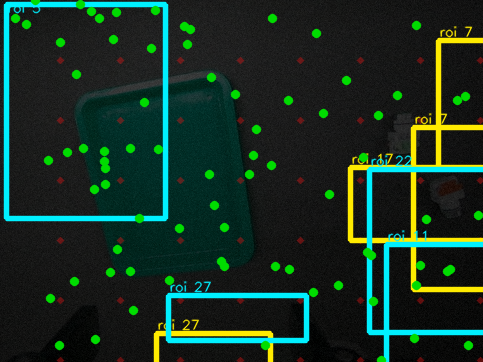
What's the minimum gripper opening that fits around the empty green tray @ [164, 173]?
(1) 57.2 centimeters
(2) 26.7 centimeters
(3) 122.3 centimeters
2

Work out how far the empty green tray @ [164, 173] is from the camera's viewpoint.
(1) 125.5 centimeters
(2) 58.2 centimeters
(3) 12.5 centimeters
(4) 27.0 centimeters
2

